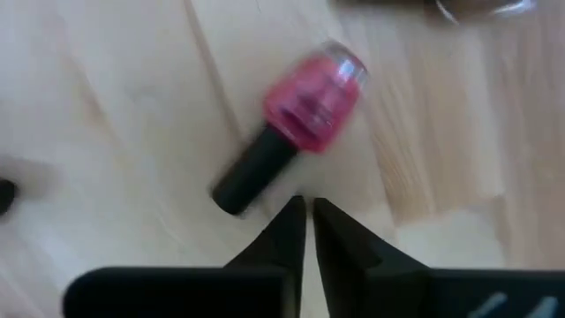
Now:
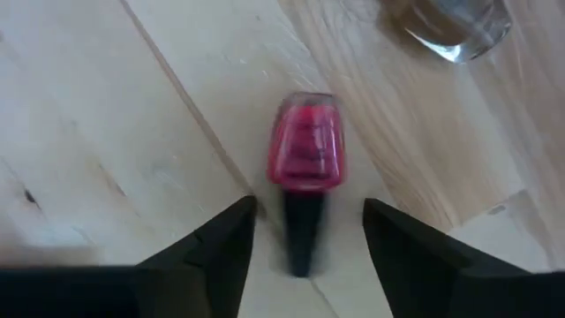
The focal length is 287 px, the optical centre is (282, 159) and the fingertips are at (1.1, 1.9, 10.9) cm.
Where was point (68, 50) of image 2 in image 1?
out of view
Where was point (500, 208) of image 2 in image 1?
[475, 206]
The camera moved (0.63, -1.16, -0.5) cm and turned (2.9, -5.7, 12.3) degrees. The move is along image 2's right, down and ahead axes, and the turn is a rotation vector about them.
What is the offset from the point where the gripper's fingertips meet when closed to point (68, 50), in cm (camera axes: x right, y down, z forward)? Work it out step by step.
Match in image 1: out of view, so can't triangulate
Depth ≈ 9.9 cm
Right of the camera = (x - centre x) * depth / focal length = (68 - 282) * 9.9 / 287 = -7.4 cm
Down from the camera = (y - centre y) * depth / focal length = (50 - 159) * 9.9 / 287 = -3.8 cm
From the fingertips = (right, down, depth) - fingertips = (-7.4, -3.8, 9.9) - (1.1, 1.9, 10.9) = (-8.5, -5.7, -1.0) cm
Between the fingers? no
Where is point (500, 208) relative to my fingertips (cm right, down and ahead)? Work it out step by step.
Match in image 1: (475, 206)
Lens distortion: small
With the camera's turn undone = (475, 206) rotated by (-2.9, 5.7, -12.3) degrees = (529, 176)
Disparity in y = 176 - 208 = -32 px
Pixels from centre = 176 - 159 = 17 px
Depth = (focal length * move down - pixels from centre * move ahead) / disparity = (287 * (-1.16) - 17 * (-0.5)) / (-32) = (-332.92 - (-8.5)) / (-32) = -324.42 / (-32) = 10.1 cm
Right of the camera = (x - centre x) * depth / focal length = (500 - 282) * 10.1 / 287 = 7.7 cm
Down from the camera = (y - centre y) * depth / focal length = (208 - 159) * 10.1 / 287 = 1.7 cm
From the fingertips = (right, down, depth) - fingertips = (7.7, 1.7, 10.1) - (1.1, 1.9, 10.9) = (6.6, -0.2, -0.8) cm
Between the fingers? no
